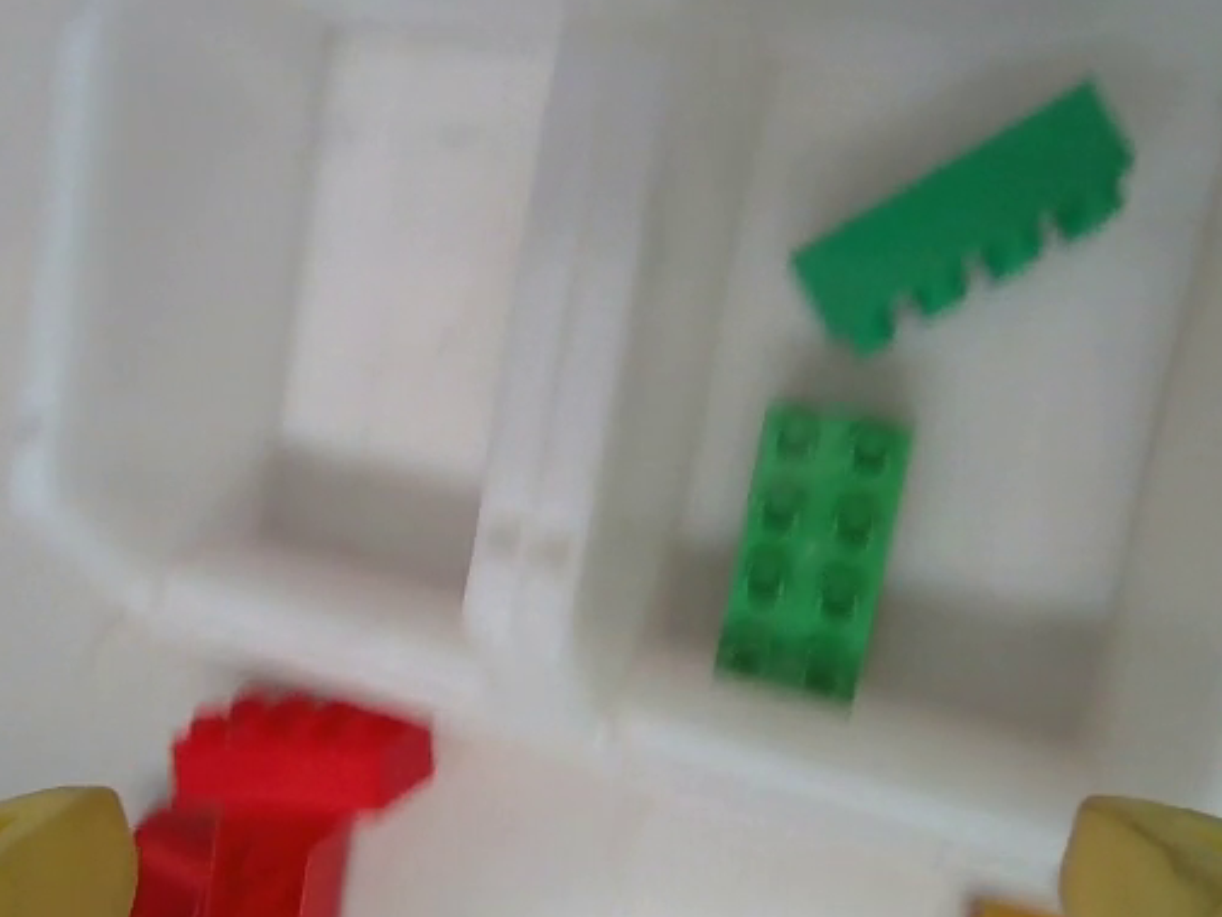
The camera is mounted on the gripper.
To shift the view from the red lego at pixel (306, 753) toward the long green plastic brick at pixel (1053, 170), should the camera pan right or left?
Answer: right
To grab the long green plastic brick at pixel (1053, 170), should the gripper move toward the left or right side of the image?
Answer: right
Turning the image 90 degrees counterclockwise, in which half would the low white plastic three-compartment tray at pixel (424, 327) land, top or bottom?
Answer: bottom
